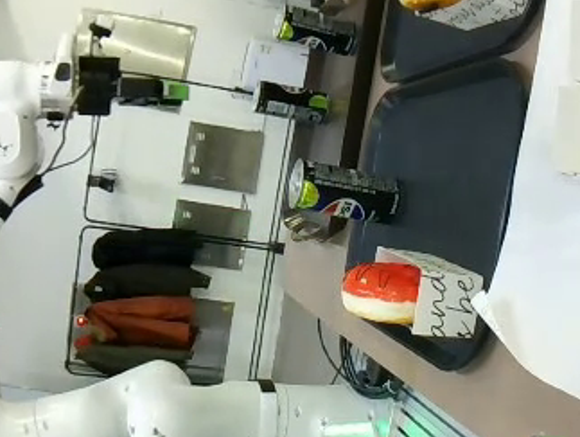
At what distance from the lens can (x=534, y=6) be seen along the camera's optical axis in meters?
0.484

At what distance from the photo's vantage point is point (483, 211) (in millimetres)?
528

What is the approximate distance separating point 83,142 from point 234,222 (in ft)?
3.922

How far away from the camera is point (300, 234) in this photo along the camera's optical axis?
3.385ft

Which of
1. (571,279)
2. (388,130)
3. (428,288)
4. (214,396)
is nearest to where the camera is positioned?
(571,279)

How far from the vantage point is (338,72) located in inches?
39.75

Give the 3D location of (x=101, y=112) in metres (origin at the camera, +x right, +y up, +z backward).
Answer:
(-0.282, 0.161, -0.940)

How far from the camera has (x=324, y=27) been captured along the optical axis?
914 mm

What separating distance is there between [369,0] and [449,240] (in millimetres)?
421

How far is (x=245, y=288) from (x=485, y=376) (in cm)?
424.6

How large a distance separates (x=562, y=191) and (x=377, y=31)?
1.735 ft

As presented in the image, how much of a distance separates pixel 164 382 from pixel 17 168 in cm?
40.0

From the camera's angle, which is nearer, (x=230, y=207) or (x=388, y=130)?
(x=388, y=130)

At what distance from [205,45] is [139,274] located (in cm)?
161.9

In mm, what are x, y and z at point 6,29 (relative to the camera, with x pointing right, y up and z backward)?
(-1890, 1273, -3937)

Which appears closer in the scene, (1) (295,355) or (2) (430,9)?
(2) (430,9)

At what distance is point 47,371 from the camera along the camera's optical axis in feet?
13.986

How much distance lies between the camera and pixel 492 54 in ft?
1.801

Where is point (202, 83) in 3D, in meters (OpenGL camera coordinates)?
(-0.607, 0.926, -4.377)

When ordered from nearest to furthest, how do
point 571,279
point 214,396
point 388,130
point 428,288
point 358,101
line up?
point 571,279 → point 428,288 → point 388,130 → point 358,101 → point 214,396

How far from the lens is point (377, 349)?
2.277 ft

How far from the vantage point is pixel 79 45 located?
919 millimetres

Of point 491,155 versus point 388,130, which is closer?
point 491,155
